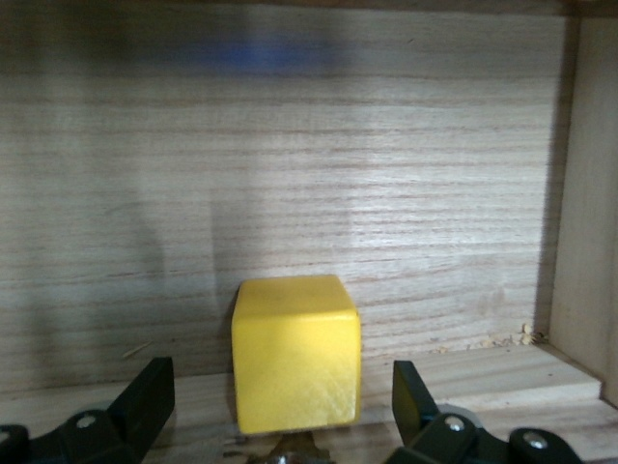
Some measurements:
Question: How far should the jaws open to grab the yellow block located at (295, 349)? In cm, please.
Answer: 5.0 centimeters.

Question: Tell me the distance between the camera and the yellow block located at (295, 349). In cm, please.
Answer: 14.4 centimeters.

